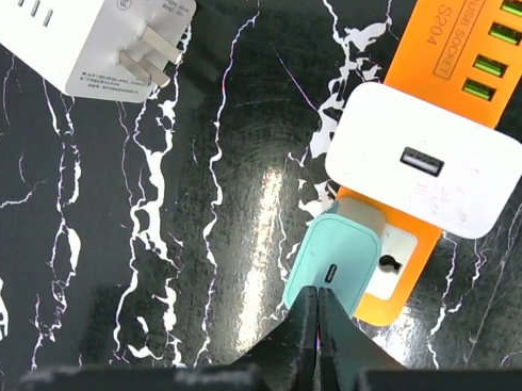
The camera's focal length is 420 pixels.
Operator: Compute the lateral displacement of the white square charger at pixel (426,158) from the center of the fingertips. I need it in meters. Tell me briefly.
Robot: Something like 0.032 meters right.
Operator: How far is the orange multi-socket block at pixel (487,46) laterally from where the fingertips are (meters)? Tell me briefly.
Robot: That's 0.065 meters right.
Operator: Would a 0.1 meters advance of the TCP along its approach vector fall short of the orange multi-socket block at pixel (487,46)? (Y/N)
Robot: N
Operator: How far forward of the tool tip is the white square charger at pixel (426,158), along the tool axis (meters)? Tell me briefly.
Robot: It's 0.015 meters.
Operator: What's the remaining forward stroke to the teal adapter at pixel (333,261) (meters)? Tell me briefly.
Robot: Still 0.008 meters.
